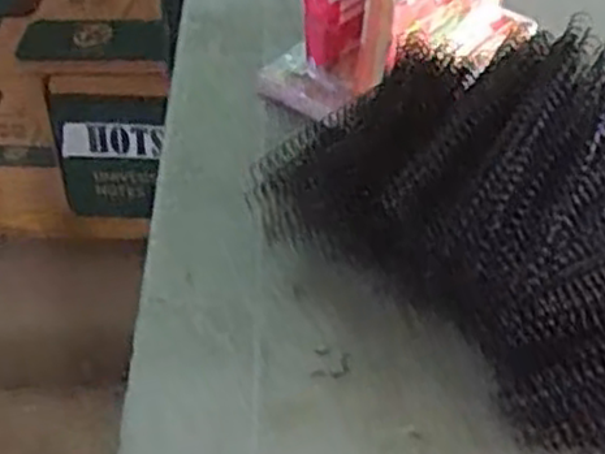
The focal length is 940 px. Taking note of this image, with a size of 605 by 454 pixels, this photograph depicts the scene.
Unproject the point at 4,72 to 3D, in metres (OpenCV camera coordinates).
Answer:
(-0.478, -0.248, 1.500)

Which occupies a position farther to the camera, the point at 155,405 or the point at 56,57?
the point at 56,57

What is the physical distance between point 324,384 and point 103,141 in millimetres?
1132

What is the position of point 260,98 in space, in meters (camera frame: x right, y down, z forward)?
(-0.032, -0.098, 0.712)

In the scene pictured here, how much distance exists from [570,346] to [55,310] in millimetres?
1301

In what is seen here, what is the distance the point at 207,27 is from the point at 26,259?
3.404 ft

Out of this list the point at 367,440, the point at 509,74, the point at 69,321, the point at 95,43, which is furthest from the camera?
the point at 69,321

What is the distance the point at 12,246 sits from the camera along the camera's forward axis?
1.70m

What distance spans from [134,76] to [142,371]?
1.08 m

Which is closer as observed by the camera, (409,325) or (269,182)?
(409,325)

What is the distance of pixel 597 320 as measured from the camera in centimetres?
49.6

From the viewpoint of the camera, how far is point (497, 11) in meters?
0.72

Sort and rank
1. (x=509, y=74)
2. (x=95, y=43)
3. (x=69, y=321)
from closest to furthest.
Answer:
(x=509, y=74) → (x=95, y=43) → (x=69, y=321)

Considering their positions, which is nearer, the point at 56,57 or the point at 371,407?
the point at 371,407

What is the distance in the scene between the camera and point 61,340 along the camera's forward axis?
1.65 m

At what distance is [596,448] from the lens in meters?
0.47

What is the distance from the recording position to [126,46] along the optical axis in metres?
1.47

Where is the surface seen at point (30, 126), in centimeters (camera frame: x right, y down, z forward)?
(-45.6, -16.8, 157.5)

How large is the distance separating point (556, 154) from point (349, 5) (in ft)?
0.66

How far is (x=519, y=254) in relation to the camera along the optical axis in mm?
488

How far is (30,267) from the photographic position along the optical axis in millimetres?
1673

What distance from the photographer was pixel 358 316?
1.717ft

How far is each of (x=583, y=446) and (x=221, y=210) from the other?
0.891ft
